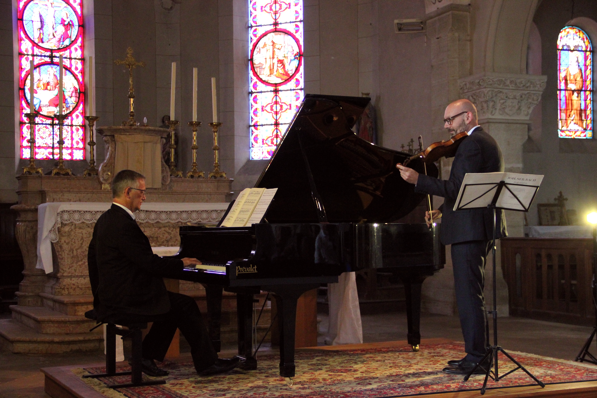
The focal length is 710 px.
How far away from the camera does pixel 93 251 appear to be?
14.4 feet

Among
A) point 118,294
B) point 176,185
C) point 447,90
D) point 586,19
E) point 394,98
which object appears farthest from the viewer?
point 586,19

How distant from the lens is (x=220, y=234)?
4.48m

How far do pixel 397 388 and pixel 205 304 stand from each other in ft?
10.7

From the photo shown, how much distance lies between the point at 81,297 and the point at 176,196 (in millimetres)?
1502

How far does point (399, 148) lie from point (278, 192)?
5852 millimetres

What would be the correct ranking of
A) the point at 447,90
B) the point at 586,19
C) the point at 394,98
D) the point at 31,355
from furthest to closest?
1. the point at 586,19
2. the point at 394,98
3. the point at 447,90
4. the point at 31,355

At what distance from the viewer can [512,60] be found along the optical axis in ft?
28.5

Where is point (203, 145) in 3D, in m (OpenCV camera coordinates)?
(-1.59, -0.89, 11.98)

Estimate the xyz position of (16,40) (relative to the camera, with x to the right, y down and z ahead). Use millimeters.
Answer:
(-4479, -2515, 11328)

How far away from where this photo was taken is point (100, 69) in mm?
11609

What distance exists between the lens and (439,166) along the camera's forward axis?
364 inches

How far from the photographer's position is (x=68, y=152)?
11711mm

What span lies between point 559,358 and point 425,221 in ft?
4.89

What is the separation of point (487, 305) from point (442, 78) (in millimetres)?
2895

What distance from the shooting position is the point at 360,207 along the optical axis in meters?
5.36

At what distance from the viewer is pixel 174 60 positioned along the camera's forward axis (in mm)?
12023

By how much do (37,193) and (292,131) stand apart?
3643 mm

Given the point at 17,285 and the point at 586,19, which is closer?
the point at 17,285

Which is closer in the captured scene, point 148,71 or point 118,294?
point 118,294

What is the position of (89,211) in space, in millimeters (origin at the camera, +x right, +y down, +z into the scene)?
(-1915, 113, 6547)

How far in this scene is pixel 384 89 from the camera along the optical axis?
10984 mm

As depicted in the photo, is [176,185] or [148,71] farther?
[148,71]
